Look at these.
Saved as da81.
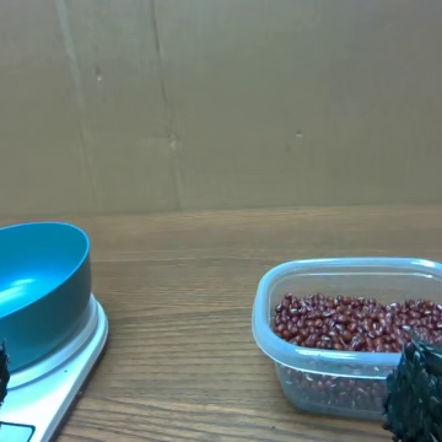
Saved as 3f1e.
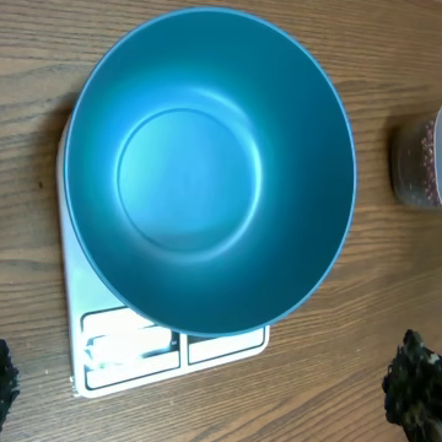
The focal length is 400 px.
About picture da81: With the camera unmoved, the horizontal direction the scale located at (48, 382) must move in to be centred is right.
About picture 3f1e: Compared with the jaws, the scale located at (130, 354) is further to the left in the image.
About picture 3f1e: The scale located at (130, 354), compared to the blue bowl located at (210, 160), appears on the left side in the image.
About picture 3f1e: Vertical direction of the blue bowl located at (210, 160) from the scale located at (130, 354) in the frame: up
